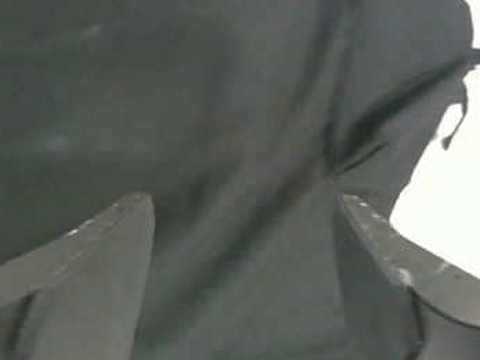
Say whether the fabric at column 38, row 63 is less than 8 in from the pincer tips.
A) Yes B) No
A) Yes
